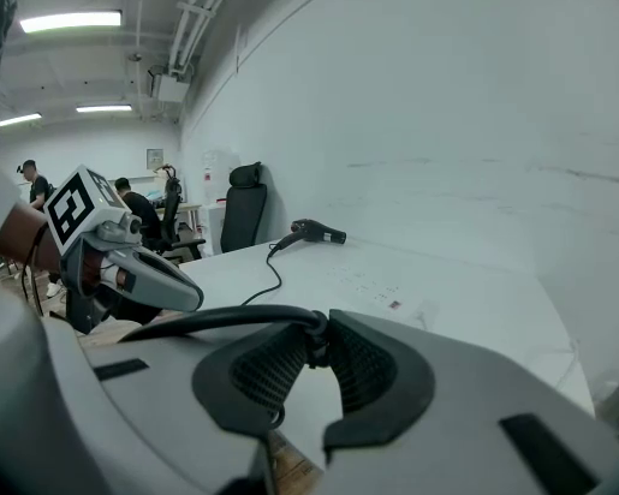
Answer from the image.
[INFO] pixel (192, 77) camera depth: 2.044 meters
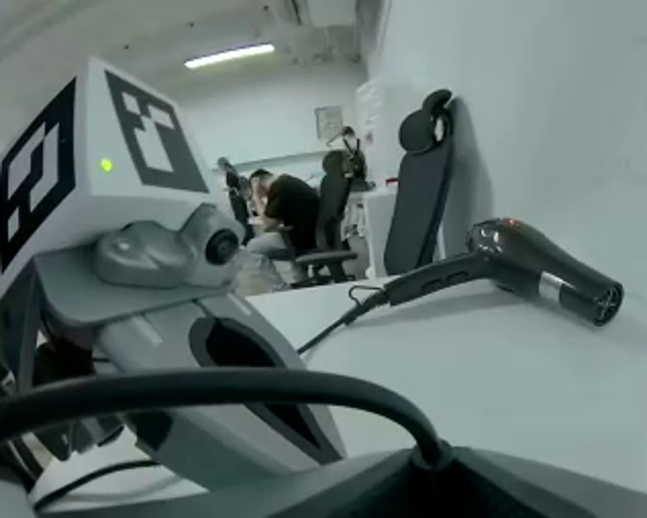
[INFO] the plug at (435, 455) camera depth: 0.085 meters
